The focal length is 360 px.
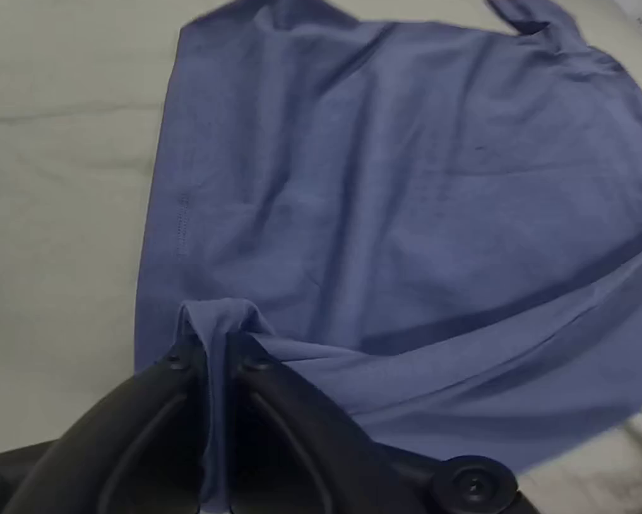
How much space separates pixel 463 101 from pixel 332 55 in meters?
0.106

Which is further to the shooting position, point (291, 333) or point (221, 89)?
point (221, 89)

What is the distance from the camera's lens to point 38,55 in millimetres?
188

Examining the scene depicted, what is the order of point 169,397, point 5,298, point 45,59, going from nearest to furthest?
point 169,397 < point 5,298 < point 45,59

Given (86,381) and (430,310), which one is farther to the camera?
(430,310)

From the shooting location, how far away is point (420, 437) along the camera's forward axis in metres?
0.152

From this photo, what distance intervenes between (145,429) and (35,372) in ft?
0.352

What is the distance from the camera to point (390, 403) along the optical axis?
0.500 ft

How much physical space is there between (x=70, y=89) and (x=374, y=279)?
230 millimetres

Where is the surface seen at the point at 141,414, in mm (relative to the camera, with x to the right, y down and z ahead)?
(-37, 37, 69)

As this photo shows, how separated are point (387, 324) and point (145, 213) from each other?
0.132 meters

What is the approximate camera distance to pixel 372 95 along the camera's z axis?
0.224 meters

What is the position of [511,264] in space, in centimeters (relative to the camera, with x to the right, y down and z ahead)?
(11.5, 0.9, 20.3)

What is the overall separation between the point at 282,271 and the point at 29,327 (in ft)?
0.406

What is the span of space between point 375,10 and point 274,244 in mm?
266

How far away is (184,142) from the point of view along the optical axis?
18.4cm

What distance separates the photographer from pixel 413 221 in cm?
19.8

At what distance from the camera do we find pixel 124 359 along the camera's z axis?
0.453 feet

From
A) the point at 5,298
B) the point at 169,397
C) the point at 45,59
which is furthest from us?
the point at 45,59

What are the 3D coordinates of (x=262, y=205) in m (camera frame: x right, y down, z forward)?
(-0.028, -0.025, 0.172)

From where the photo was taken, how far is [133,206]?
0.165m

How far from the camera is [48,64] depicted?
0.613ft

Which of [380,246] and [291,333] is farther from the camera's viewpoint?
[380,246]
